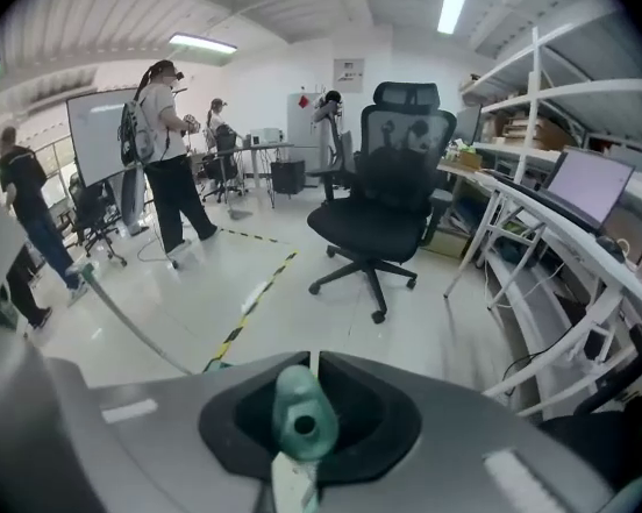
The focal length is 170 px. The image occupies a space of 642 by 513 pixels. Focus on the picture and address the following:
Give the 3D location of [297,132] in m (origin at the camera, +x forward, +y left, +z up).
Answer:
(2.608, 0.382, 2.084)

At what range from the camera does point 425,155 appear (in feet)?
2.563

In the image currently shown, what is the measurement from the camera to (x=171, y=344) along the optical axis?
0.689m

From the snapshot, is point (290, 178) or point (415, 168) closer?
point (415, 168)

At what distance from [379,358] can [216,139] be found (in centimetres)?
306.0

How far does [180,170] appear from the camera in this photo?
3.509 feet

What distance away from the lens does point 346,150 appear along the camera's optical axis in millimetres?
1606

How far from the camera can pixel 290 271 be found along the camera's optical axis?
3.960 feet

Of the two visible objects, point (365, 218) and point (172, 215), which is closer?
point (365, 218)

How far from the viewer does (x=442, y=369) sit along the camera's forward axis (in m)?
0.646

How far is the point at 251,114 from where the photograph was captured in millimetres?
3061

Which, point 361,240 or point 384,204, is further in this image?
point 384,204

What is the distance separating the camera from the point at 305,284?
3.636 feet

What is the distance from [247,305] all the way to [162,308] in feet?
1.994

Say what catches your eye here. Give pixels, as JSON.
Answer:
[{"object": "green broom handle", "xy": [302, 415]}]

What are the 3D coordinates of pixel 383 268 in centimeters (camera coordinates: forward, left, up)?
(105.9, -38.7, -7.0)

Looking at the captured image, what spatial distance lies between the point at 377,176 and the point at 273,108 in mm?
3377

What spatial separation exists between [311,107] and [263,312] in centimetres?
307.5
